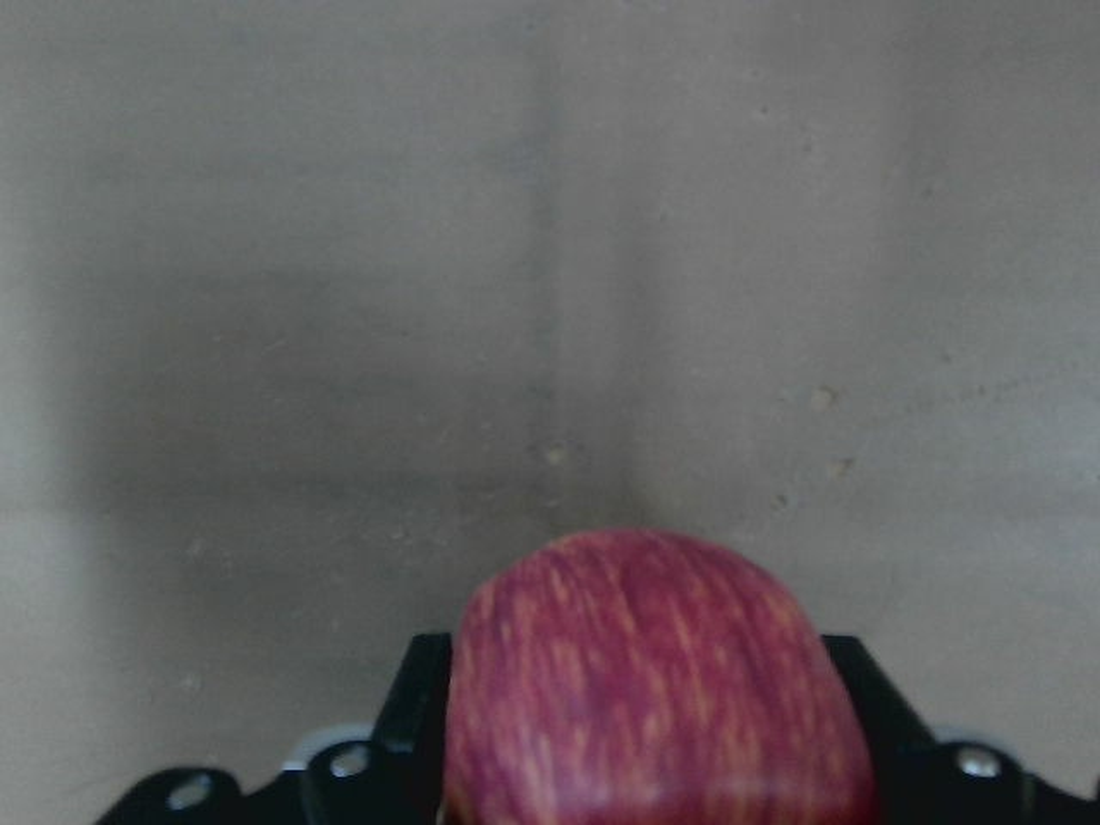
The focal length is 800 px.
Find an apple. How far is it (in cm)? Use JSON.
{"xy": [643, 679], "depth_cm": 10.5}
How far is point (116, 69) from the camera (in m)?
0.133
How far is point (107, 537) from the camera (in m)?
0.157
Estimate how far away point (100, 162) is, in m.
0.138
